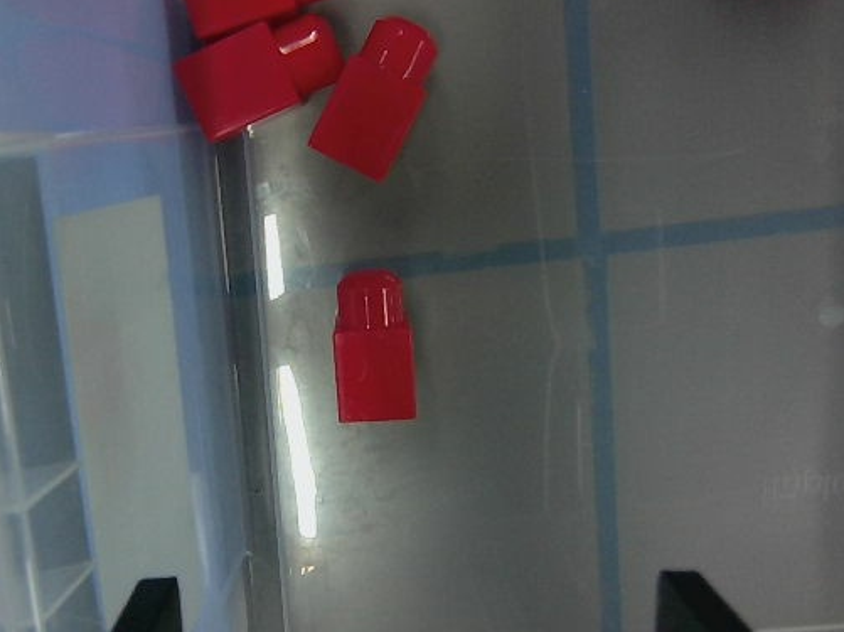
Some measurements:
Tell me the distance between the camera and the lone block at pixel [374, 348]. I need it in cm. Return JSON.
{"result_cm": 29.9}
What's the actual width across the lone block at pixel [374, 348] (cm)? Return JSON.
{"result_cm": 3.1}
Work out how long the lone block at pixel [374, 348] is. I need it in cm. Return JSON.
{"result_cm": 5.8}
